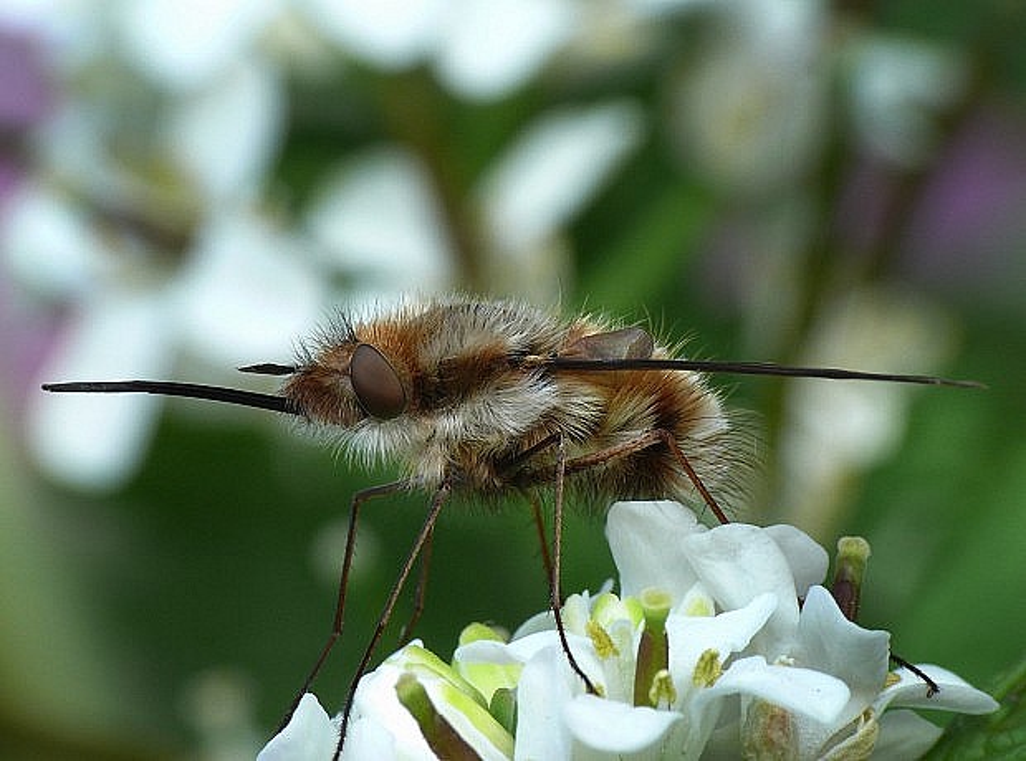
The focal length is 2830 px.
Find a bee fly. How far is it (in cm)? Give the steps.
Pixel: (507, 416)
Edge pixels: (50, 389), (970, 382)
Apparent size = sqrt((970 - 50)^2 + (389 - 382)^2) = 920 px
Physical size ≈ 2.2 cm
Distance from the camera = focal length * physical size / apparent size = 2830 * 2.2 / 920 = 6.8 cm
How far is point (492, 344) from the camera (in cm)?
6.7
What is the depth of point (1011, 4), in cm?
9.9
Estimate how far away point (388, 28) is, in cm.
9.2
